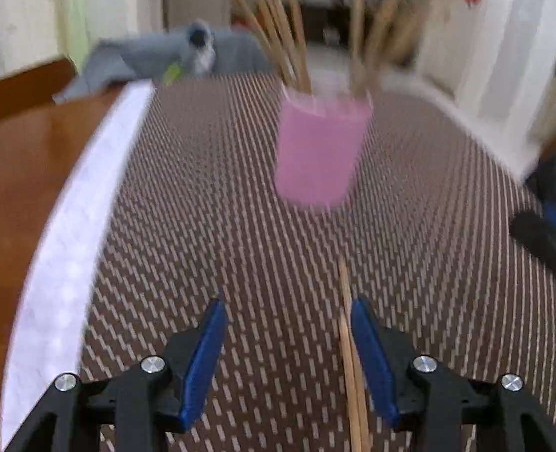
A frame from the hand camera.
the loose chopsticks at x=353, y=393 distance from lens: 0.176 metres
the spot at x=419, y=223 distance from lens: 0.296 metres
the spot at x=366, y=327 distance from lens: 0.098 metres
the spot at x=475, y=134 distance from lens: 2.112 metres
